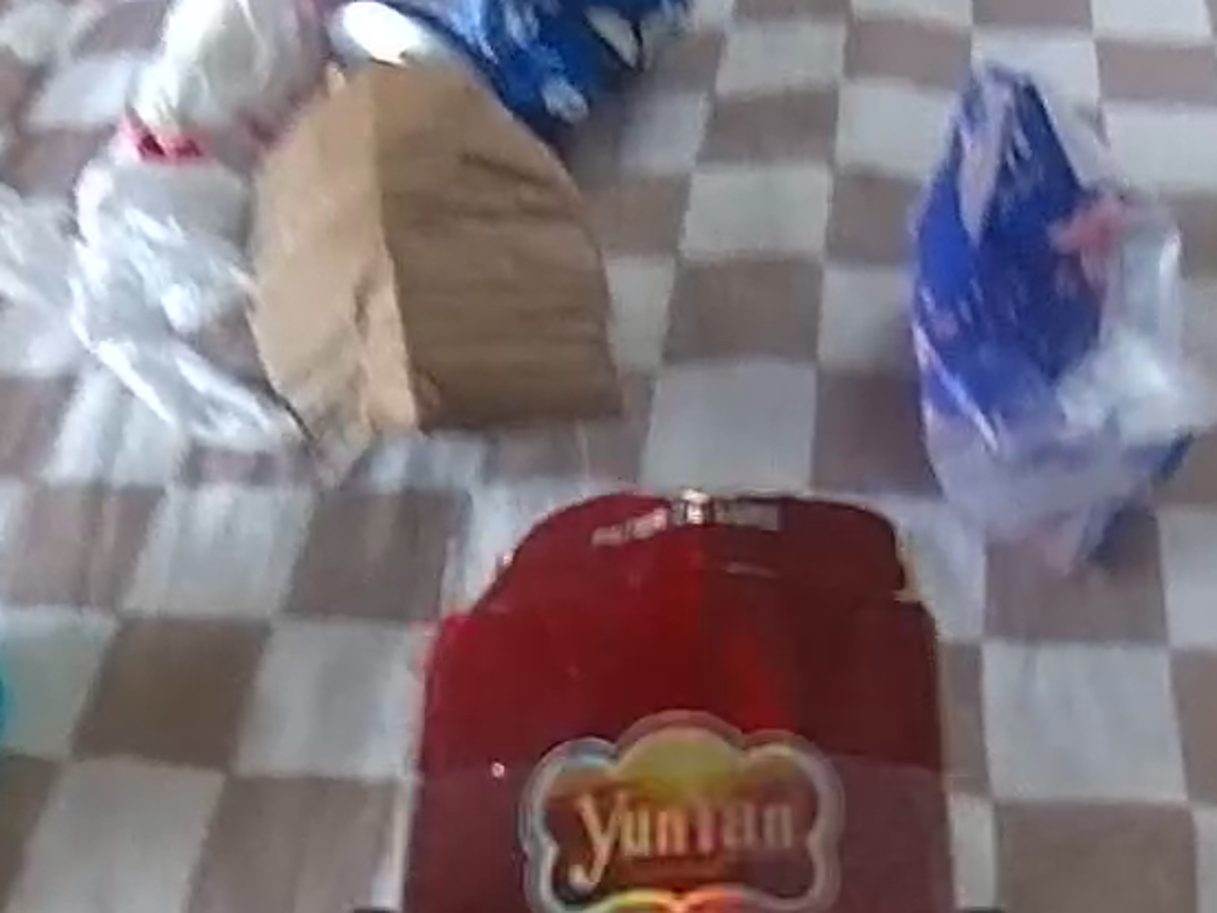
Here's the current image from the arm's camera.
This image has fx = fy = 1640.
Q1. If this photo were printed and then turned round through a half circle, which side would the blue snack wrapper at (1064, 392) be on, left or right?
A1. left

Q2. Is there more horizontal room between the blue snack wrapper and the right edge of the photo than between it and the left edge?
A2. no

